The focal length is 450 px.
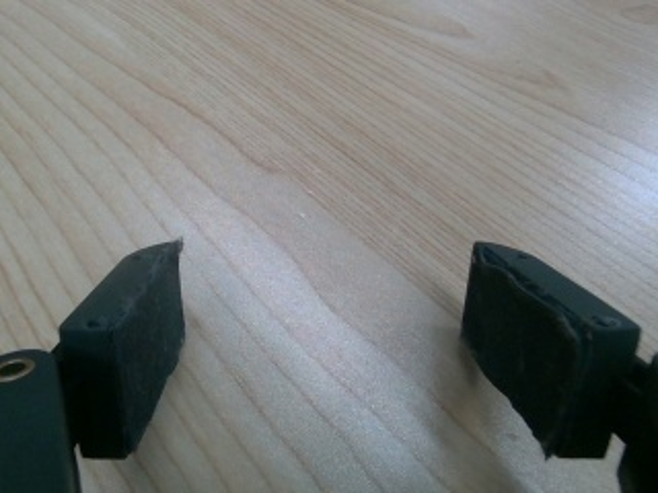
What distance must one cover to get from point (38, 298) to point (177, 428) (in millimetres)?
49

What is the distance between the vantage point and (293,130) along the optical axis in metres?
0.14

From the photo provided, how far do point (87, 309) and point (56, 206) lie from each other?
0.228ft

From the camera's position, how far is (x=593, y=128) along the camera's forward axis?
146 mm

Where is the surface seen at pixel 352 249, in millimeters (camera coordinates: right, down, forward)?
(6, 1, 118)

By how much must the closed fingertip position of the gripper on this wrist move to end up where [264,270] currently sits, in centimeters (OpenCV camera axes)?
(-1.5, -0.3, 0.0)

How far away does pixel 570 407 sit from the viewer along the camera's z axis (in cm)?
6.6

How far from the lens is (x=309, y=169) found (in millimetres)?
130

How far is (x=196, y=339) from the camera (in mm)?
102

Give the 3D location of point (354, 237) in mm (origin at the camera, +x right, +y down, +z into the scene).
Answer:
(6, -2, 120)

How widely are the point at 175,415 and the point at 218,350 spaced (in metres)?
0.02

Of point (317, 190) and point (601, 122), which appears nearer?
point (317, 190)

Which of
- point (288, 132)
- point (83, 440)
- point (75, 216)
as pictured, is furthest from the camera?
point (288, 132)

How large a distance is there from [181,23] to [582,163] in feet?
0.47

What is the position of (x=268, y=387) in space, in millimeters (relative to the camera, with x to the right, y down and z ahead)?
(-14, 31, 98)

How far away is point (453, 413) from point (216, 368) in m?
0.05

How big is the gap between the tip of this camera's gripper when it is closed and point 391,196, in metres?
0.03

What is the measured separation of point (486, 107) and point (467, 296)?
8.0cm

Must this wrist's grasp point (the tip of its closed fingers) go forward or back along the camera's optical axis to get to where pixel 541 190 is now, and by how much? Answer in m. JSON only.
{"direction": "forward", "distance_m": 0.020}

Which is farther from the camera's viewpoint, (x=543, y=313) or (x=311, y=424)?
(x=311, y=424)

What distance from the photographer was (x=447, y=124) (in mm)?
143

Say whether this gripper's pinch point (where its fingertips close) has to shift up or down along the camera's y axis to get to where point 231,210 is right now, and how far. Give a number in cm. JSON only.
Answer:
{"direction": "up", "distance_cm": 1.8}

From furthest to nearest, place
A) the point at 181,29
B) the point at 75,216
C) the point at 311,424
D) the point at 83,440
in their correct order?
the point at 181,29
the point at 75,216
the point at 311,424
the point at 83,440

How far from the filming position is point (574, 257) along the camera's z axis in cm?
12.2

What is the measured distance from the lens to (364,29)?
0.541 feet

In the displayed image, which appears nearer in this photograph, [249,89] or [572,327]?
[572,327]

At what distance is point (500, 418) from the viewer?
9.9 centimetres
